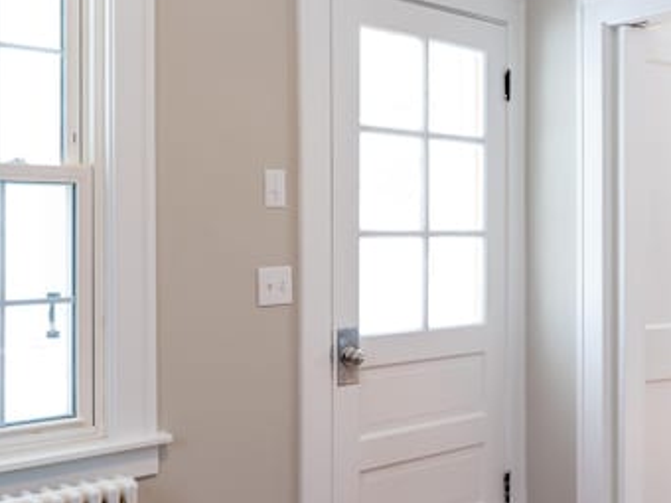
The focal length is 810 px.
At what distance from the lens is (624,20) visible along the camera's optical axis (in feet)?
9.28

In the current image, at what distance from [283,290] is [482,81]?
1194 mm

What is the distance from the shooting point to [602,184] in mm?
2894

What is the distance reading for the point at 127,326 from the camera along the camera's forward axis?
2.26 meters

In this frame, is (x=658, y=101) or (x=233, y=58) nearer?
(x=233, y=58)

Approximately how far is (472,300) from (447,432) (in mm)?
505

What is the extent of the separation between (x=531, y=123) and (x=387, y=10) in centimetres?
79

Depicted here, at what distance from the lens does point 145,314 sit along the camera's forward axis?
228cm

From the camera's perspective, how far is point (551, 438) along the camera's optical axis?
311cm

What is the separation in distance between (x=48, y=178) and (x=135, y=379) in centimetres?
58

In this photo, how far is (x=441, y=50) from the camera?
9.74 feet

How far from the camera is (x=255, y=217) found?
98.7 inches

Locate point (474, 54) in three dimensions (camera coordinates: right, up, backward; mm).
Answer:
(538, 762, -3074)

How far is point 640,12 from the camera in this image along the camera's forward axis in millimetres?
2771

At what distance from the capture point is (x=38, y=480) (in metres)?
2.15

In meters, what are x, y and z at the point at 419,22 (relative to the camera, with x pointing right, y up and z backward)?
(0.30, 0.83, -2.89)

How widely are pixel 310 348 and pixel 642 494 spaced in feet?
4.58

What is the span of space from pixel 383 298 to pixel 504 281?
61cm

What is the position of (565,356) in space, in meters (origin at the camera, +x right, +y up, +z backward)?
(0.88, -0.40, -3.05)

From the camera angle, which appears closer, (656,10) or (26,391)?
(26,391)
